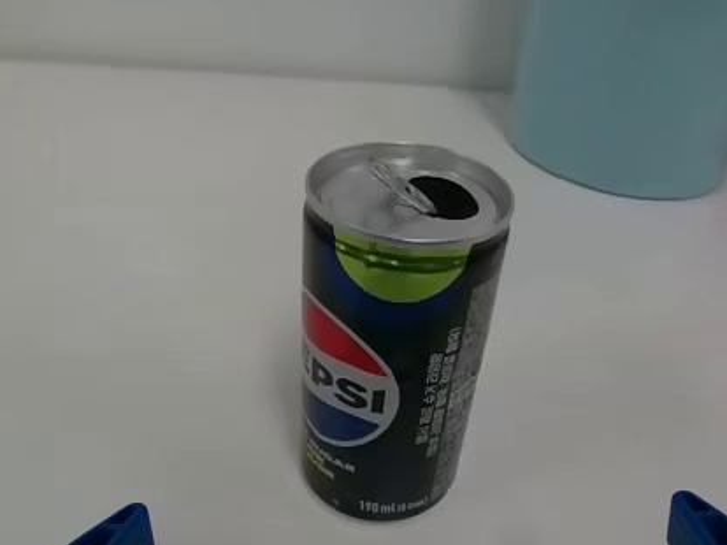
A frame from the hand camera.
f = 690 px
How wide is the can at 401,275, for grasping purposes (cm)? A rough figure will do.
Around 5 centimetres
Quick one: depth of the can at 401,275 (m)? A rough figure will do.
Around 0.16 metres
